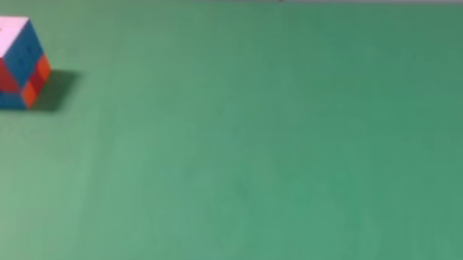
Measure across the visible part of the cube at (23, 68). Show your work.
Actual size: about 7.5 cm
Edge pixels: (23, 17), (23, 108)
Size in the image = 108 - 17 = 91 px
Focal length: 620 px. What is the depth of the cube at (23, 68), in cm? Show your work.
Distance = focal length * actual size / size in the image = 620 * 7.5 / 91 = 51.1 cm
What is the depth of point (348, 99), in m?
0.544
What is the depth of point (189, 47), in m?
0.597
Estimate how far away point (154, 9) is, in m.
0.638
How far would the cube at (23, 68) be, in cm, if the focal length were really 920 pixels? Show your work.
Distance = focal length * actual size / size in the image = 920 * 7.5 / 91 = 75.8 cm
